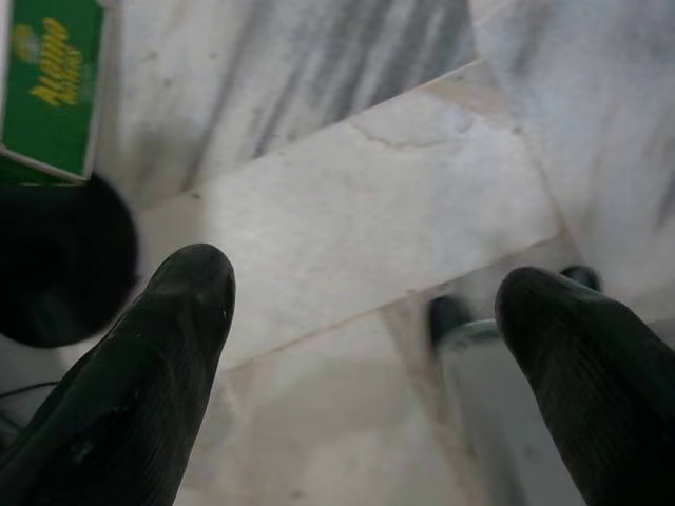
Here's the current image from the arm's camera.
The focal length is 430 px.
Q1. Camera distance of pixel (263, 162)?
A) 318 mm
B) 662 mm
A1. B

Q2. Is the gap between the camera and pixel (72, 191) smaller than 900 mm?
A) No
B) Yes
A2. B

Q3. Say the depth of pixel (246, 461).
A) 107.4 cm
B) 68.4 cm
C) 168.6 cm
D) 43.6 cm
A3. B

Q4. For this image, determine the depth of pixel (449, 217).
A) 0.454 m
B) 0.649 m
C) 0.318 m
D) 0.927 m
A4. B

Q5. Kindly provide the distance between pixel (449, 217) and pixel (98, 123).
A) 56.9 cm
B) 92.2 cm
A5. A

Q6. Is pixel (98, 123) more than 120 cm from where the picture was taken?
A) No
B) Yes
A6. A

